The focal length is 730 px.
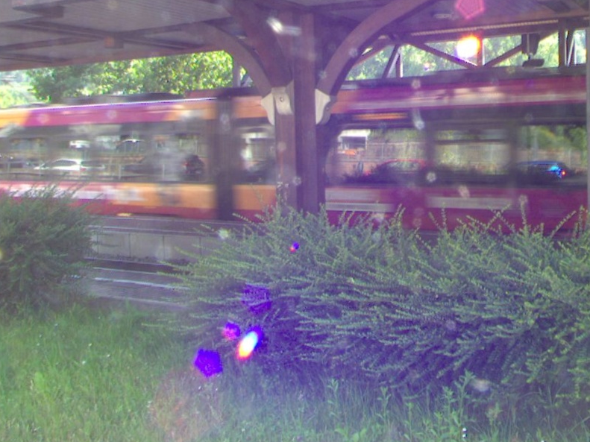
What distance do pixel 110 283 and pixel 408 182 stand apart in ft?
23.5

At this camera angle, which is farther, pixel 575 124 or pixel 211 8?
pixel 575 124

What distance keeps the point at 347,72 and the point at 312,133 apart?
0.67 meters

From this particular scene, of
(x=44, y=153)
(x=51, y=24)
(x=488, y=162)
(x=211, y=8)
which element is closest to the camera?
(x=211, y=8)

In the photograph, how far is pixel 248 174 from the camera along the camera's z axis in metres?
17.9

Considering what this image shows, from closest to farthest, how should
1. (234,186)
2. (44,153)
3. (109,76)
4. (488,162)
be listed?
(488,162) → (234,186) → (44,153) → (109,76)

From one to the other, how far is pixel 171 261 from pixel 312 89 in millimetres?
8903

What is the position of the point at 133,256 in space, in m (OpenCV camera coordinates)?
(-3.42, 0.70, 16.16)

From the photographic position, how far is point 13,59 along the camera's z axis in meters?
10.4

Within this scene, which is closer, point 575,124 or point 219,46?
point 219,46

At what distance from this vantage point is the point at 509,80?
1399 centimetres

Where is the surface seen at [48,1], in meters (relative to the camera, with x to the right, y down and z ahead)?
(-2.04, -1.76, 6.13)

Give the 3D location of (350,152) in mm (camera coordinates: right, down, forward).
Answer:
(1227, -1446, 15969)

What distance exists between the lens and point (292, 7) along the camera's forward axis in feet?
21.8

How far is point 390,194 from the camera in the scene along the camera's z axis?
15.5 m

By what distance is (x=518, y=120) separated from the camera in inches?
542

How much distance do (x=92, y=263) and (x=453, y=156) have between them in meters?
9.87

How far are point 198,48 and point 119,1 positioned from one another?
2.97 metres

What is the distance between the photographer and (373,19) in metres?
7.60

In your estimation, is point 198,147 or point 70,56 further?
point 198,147

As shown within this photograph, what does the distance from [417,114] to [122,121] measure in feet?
28.7

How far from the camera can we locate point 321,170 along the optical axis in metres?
7.20

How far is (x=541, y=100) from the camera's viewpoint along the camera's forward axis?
13.5 m
